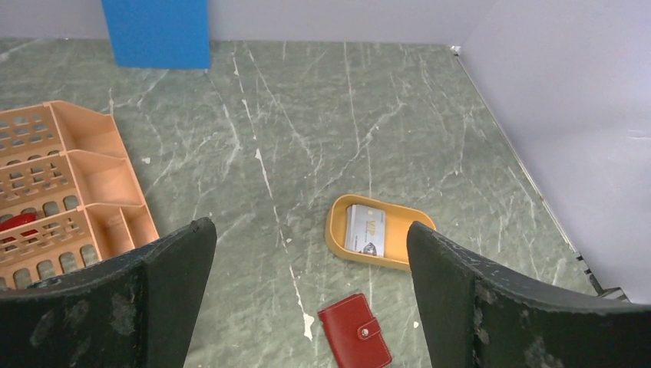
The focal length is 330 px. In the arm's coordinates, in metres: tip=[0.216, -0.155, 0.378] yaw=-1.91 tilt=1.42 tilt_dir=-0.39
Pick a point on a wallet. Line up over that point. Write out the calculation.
Wallet: at (351, 326)
Going straight down, the gripper lands at: (240, 325)
Gap right in the picture ≈ 0.155 m
Gap up in the picture ≈ 0.003 m
Picture right, in the arm's axes = (cos(yaw), sin(yaw)) = (cos(-1.91), sin(-1.91)) = (-0.333, -0.943)
Picture up, in the arm's axes = (-sin(yaw), cos(yaw)) = (0.943, -0.333)
Move = gap right * picture right + gap up * picture up = 0.155 * (-0.333, -0.943) + 0.003 * (0.943, -0.333) = (-0.049, -0.147) m
Target = tip + move = (0.216, -0.155) + (-0.049, -0.147) = (0.167, -0.302) m
Length of the move = sqrt((-0.049)^2 + (-0.147)^2) = 0.155 m
Lined up before the move (within 0.02 m)? 0.155 >= 0.02, so no
